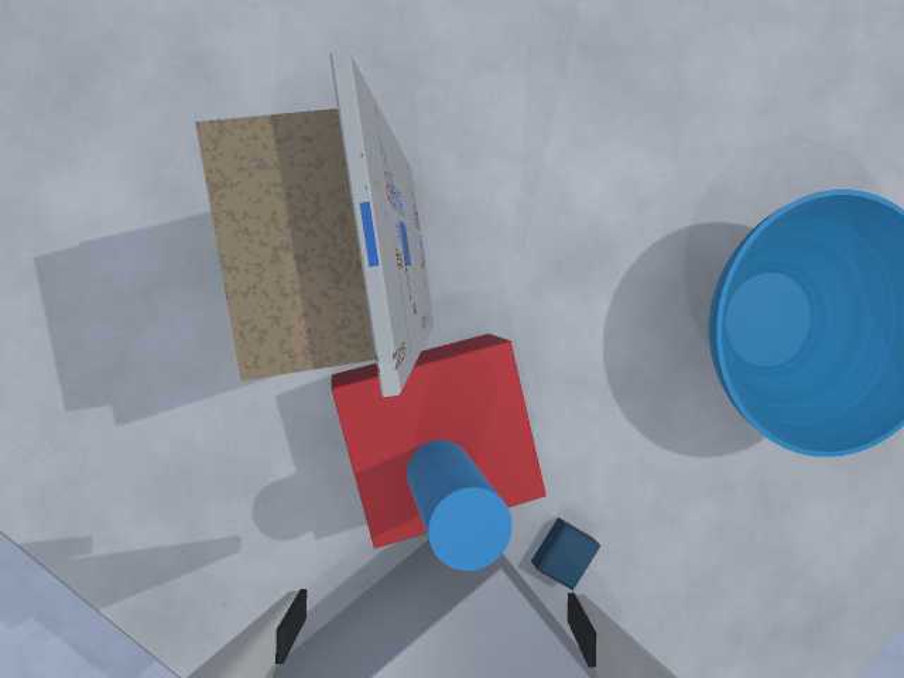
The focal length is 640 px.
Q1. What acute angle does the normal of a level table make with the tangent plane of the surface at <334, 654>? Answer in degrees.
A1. 0

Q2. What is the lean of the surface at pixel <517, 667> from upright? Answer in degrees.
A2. 90

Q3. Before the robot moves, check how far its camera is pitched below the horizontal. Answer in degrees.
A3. 79

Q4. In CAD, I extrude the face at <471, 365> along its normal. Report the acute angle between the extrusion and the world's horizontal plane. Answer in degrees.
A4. 90

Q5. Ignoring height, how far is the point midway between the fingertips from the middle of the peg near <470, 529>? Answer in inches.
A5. 0.7

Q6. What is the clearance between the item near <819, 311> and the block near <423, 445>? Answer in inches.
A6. 3.1

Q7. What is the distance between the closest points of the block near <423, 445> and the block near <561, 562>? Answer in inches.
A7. 1.1

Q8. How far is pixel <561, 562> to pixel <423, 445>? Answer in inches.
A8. 3.7

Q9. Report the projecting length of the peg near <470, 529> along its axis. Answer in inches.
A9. 2.3

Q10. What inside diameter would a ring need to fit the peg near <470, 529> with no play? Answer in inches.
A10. 1.0

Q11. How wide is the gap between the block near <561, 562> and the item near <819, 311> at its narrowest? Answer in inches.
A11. 3.3

